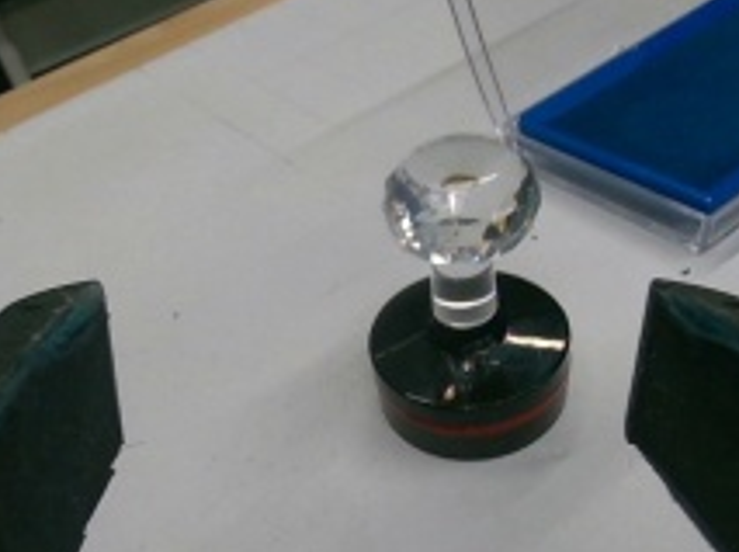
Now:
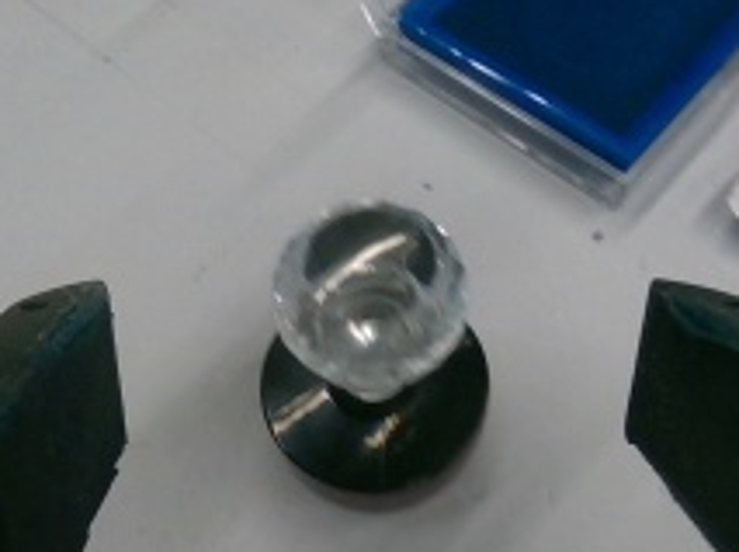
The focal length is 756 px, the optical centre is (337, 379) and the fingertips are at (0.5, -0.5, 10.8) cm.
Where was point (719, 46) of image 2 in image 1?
out of view
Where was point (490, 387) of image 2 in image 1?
[569, 379]
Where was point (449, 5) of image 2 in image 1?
[562, 113]
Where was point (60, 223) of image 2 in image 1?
[227, 260]
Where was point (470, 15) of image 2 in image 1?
[579, 119]
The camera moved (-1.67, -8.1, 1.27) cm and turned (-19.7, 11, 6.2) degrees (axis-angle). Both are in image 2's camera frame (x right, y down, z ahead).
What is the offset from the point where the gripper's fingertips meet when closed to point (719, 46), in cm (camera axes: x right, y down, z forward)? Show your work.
Same point in image 1: out of view, so can't triangulate
Estimated depth ~ 20.8 cm
Right of the camera ~ 10.6 cm
Down from the camera ~ -9.3 cm
From the fingertips = (right, down, depth) - fingertips = (10.6, -9.3, 20.8) - (0.5, -0.5, 10.8) = (10.1, -8.8, 10.0) cm
Would closing now pinch that exact spot? no
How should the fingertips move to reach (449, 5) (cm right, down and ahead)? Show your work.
Same point in image 1: (562, 113)
Lens distortion: small
With the camera's turn undone = (562, 113) rotated by (19.7, -11, -6.2) degrees = (390, -237)
Parallax in y = -237 - 5 = -242 px
Pixels from centre = -237 - 379 = -616 px
Depth = (focal length * move down - pixels from centre * move ahead) / parallax = (756 * (-8.1) - (-616) * 1.27) / (-242) = (-6123.6 - (-782.32)) / (-242) = -5341.28 / (-242) = 22.1 cm
Right of the camera = (x - centre x) * depth / focal length = (449 - 337) * 22.1 / 756 = 3.3 cm
Down from the camera = (y - centre y) * depth / focal length = (5 - 379) * 22.1 / 756 = -10.9 cm
From the fingertips = (right, down, depth) - fingertips = (3.3, -10.9, 22.1) - (0.5, -0.5, 10.8) = (2.8, -10.4, 11.3) cm
Would closing now pinch that exact spot? no
